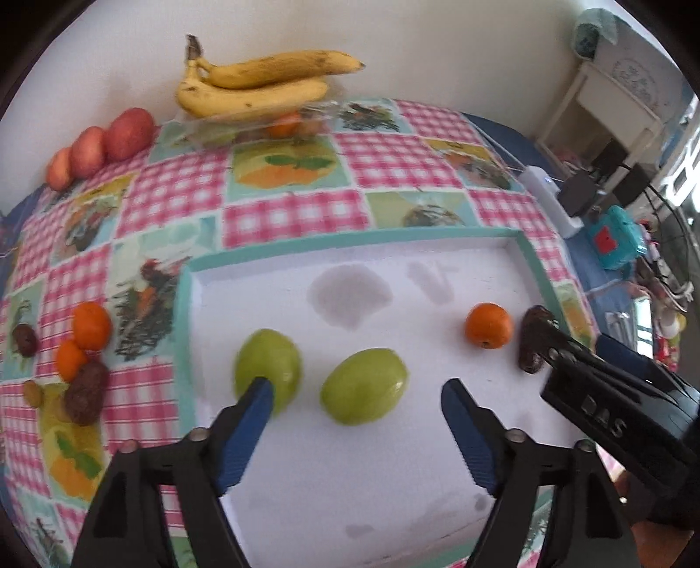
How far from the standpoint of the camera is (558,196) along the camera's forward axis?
0.267m

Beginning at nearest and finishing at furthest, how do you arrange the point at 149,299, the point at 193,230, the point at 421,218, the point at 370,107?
the point at 149,299
the point at 193,230
the point at 421,218
the point at 370,107

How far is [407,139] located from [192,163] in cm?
26.8

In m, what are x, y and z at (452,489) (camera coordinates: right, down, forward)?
(0.068, 0.126, 0.146)

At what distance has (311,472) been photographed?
5.55 inches

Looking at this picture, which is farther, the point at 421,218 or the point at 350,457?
the point at 421,218

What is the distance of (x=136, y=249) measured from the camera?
0.177 m

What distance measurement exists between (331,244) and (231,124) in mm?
176

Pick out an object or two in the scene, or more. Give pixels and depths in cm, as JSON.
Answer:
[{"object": "dark date", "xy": [528, 347], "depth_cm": 17.9}]

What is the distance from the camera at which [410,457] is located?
15.3 cm

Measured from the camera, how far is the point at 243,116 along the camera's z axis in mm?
197

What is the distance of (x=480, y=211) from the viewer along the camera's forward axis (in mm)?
250

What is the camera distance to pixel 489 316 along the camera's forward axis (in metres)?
0.168

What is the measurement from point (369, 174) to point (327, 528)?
295 mm

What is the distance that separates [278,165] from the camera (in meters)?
0.234

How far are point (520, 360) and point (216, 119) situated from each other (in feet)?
1.151

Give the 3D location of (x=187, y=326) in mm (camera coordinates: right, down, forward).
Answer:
(-106, 12, 146)
